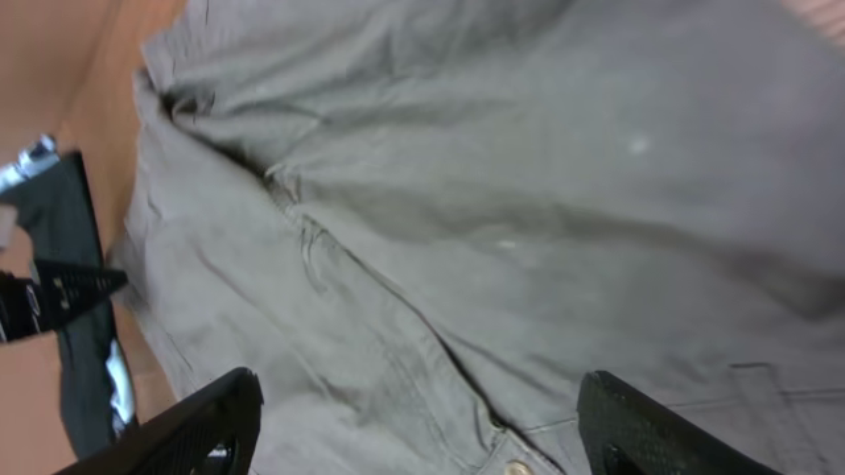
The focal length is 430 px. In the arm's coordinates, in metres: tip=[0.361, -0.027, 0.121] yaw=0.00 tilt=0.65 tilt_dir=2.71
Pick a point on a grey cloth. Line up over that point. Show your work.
Grey cloth: pixel (502, 172)
Spot straight below the gripper: (580, 270)
Offset right in the picture ≈ -0.041 m
Offset up in the picture ≈ 0.045 m
Picture right, in the arm's axes = (cos(yaw), sin(yaw)) = (cos(0.00), sin(0.00)) = (1.000, 0.000)
Picture up, in the arm's axes = (-sin(yaw), cos(yaw)) = (0.000, 1.000)
Move = offset right × picture right + offset up × picture up = -0.041 × (1.000, 0.000) + 0.045 × (0.000, 1.000) = (-0.041, 0.045) m
Target = tip + move = (0.361, -0.027) + (-0.041, 0.045) = (0.320, 0.018) m
Distance to move = √((-0.041)² + 0.045²) = 0.061 m
Lined up already (within 0.02 m)? 0.061 ≥ 0.02, so no
